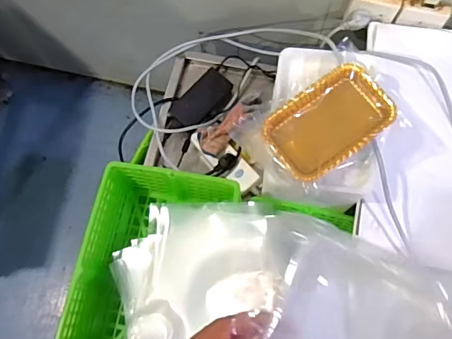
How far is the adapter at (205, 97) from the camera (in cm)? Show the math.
Opposite edges: (178, 125), (229, 80)
Actual span ≈ 14.0 cm
Span in the image = √((229 - 178)² + (125 - 80)²) = 68 px
Focal length ≈ 450 px
Distance from the camera = focal length · actual span / span in the image = 450 · 14.0 / 68 = 92.6 cm
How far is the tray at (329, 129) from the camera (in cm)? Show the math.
Opposite edges: (277, 160), (379, 85)
Actual span ≈ 19.4 cm
Span in the image = √((379 - 277)² + (160 - 85)²) = 127 px
Distance from the camera = focal length · actual span / span in the image = 450 · 19.4 / 127 = 68.7 cm
